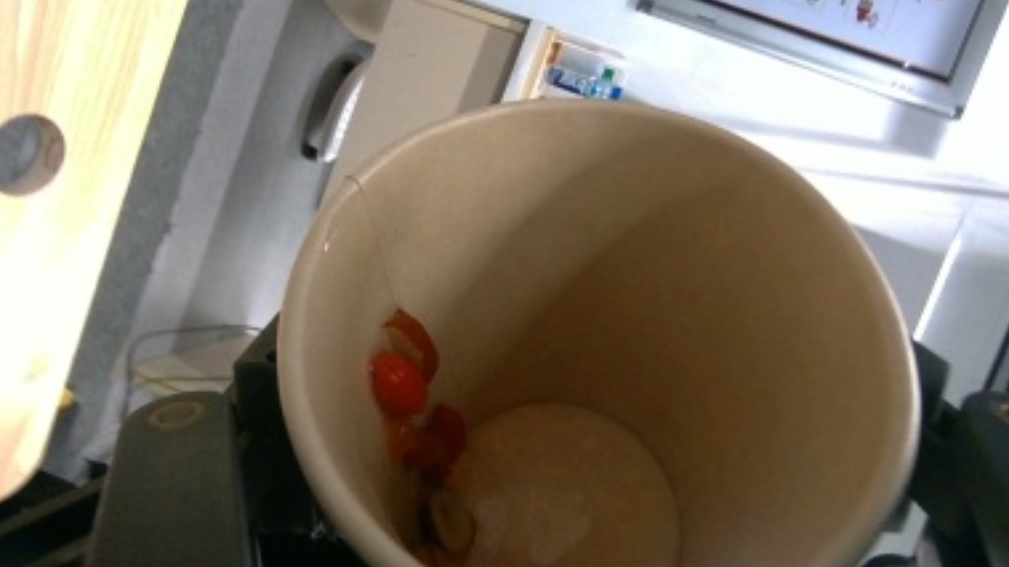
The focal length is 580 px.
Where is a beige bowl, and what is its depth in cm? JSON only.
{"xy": [637, 280], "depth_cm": 12.6}
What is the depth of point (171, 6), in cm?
39.8
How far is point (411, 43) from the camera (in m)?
1.470
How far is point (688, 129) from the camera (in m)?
0.095
